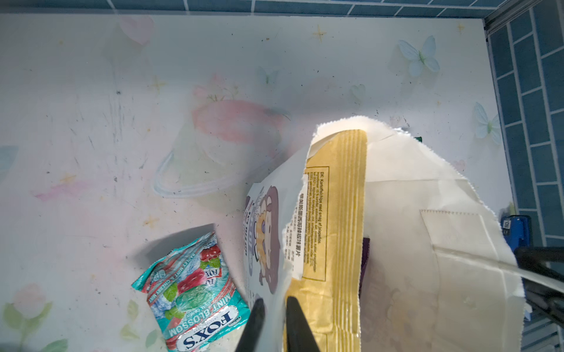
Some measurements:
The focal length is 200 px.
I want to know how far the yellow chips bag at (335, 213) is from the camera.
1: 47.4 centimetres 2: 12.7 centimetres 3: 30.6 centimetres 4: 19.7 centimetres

2: 12.7 centimetres

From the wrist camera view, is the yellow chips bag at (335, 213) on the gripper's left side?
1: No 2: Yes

1: No

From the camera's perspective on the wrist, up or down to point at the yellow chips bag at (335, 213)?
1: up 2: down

1: up

